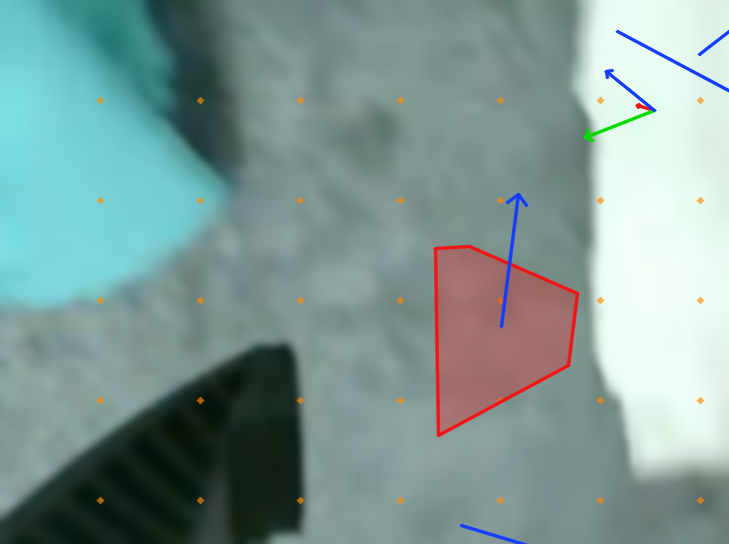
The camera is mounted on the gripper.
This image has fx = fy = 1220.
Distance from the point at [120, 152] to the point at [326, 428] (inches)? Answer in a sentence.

The distance separating the point at [326, 428] and the point at [120, 152] is roughly 3.0 inches.

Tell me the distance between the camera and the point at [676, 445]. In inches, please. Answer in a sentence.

The point at [676, 445] is at a depth of 9.5 inches.

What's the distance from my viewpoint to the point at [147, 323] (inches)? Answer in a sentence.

The point at [147, 323] lies at roughly 9.5 inches from the camera.

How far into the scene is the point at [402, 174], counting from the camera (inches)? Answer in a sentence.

Along the camera's viewing axis, the point at [402, 174] is 9.1 inches out.

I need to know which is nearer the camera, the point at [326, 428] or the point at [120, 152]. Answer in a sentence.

Comparing how far the point at [326, 428] and the point at [120, 152] are from the camera, the nearer is the point at [120, 152].

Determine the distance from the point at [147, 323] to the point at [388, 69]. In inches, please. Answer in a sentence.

Taking depth into account, the point at [147, 323] and the point at [388, 69] are 2.7 inches apart.

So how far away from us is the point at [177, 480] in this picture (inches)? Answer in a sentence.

The point at [177, 480] lies at roughly 4.4 inches from the camera.

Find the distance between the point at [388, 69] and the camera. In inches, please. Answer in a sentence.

Looking through the camera, the point at [388, 69] is about 8.8 inches away.

